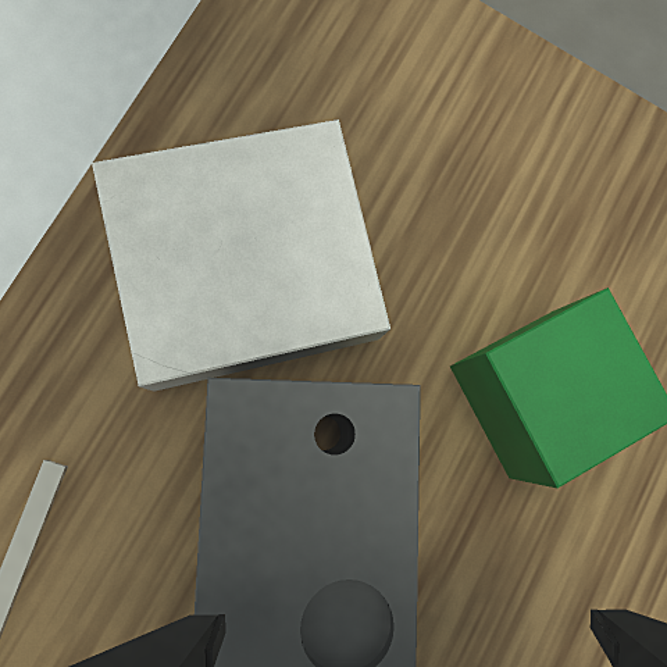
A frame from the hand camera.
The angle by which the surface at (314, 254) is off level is 0 deg.
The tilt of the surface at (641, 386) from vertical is 90 deg.
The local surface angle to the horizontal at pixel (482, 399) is 90 deg.
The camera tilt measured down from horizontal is 81 deg.
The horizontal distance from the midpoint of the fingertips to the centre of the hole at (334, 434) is 0.04 meters.
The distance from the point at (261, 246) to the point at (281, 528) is 0.10 meters.
